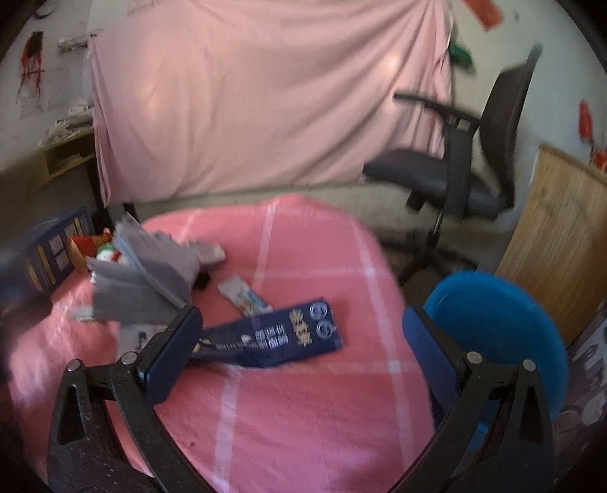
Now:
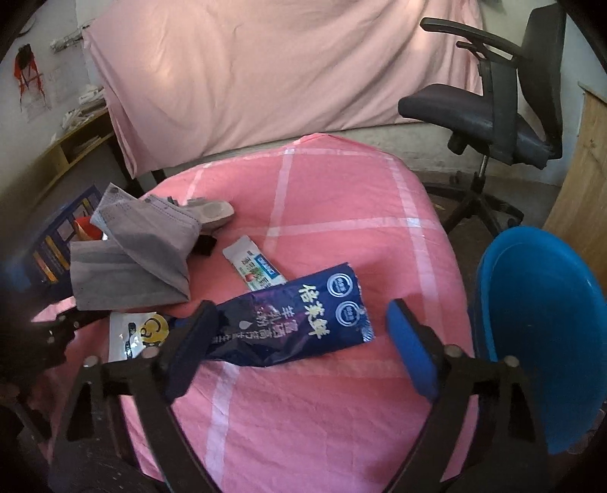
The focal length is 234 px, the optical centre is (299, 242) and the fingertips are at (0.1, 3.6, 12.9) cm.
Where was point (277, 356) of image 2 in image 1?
[273, 360]
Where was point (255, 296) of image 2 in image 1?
[255, 318]
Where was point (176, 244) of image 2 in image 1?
[184, 275]
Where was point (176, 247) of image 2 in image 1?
[185, 278]
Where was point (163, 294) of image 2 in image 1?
[171, 314]
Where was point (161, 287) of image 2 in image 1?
[170, 308]
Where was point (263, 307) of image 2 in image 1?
[259, 325]
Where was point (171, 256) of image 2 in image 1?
[180, 284]
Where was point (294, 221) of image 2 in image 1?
[277, 267]
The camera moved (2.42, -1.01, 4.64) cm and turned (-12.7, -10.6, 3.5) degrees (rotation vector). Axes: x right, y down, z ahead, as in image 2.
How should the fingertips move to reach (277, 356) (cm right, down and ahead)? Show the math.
Match in image 1: (273, 360)
Lens distortion: too large to triangulate
Depth ≈ 10.1 cm
Right of the camera ≈ -1.1 cm
Down from the camera ≈ 5.4 cm
From the fingertips = (right, down, depth) - fingertips = (-1.1, 5.4, 10.1) - (0.1, 3.6, 12.9) = (-1.2, 1.8, -2.8) cm
Between the fingers? maybe
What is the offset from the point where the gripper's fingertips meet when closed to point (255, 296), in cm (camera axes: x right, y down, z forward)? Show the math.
Match in image 1: (255, 318)
Lens distortion: small
With the camera's turn undone = (255, 318) rotated by (12.7, 10.6, -3.5) degrees = (303, 264)
Shift in x = 303 - 255 = 48 px
Pixels from centre = 303 - 299 = 4 px
Depth = (focal length * move right - pixels from centre * move ahead) / shift = (234 * 2.42 - 4 * 4.64) / 48 = (566.28 - 18.56) / 48 = 547.72 / 48 = 11.4 cm
Right of the camera ≈ -2.2 cm
Down from the camera ≈ 2.8 cm
From the fingertips = (right, down, depth) - fingertips = (-2.2, 2.8, 11.4) - (0.1, 3.6, 12.9) = (-2.3, -0.8, -1.5) cm
Between the fingers? maybe
